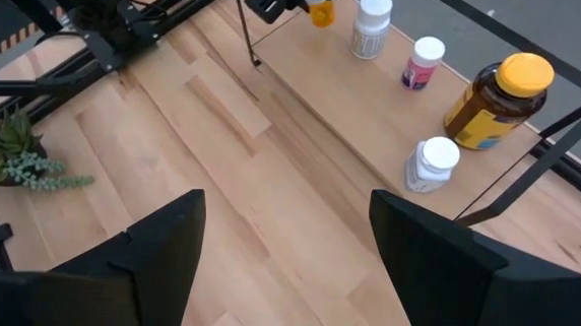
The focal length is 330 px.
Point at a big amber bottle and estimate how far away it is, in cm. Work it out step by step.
Position in the image: (503, 98)
Opposite edges: (478, 74), (518, 124)
Apparent span = √((518 - 478)² + (124 - 74)²) = 64 px
Real span ≈ 7.0 cm
Distance from the camera = focal length × real span / apparent span = 330 × 7.0 / 64 = 36.1 cm
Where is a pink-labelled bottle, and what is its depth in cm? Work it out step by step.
Position in the image: (429, 52)
Opposite edges: (409, 88), (435, 37)
Apparent span = √((435 - 409)² + (88 - 37)²) = 57 px
Real span ≈ 7.8 cm
Distance from the camera = focal length × real span / apparent span = 330 × 7.8 / 57 = 45.2 cm
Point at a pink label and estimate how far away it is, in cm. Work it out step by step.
Position in the image: (417, 73)
Opposite edges: (405, 70), (428, 80)
Apparent span = √((428 - 405)² + (80 - 70)²) = 25 px
Real span ≈ 3.6 cm
Distance from the camera = focal length × real span / apparent span = 330 × 3.6 / 25 = 47.5 cm
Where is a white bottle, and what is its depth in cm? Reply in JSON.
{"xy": [433, 159], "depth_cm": 36.7}
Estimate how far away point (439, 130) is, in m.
0.468
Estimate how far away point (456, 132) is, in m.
0.434
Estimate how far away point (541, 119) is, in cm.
132.3
